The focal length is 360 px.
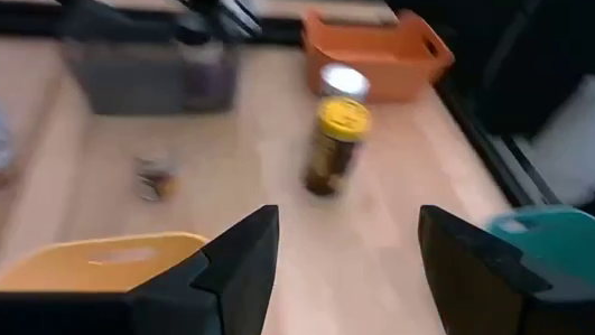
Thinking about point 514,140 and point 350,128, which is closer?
point 350,128

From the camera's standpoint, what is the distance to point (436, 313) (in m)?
0.34

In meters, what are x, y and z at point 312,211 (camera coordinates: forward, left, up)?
(0.395, -0.016, -0.047)

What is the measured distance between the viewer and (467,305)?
3.03 inches

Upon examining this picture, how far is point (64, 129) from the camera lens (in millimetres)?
422

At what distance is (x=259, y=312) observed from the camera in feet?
0.28

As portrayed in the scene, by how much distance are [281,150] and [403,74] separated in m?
0.20

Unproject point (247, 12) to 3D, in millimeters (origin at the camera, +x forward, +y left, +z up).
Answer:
(570, 79, 245)

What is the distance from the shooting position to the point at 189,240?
0.27m

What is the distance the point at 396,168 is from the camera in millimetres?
453

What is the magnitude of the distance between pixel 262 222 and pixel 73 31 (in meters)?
0.45

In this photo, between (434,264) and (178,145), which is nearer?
(434,264)

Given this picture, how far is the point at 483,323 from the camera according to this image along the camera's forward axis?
0.07 meters

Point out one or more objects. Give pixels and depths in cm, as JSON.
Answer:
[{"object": "white-lidded jar", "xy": [344, 81], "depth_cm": 37.8}, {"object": "yellow-lidded jar", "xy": [335, 145], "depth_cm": 34.7}]

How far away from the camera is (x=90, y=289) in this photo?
0.27 meters

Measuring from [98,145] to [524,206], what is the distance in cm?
50.1

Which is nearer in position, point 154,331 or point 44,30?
point 154,331

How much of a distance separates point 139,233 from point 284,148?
0.19 meters
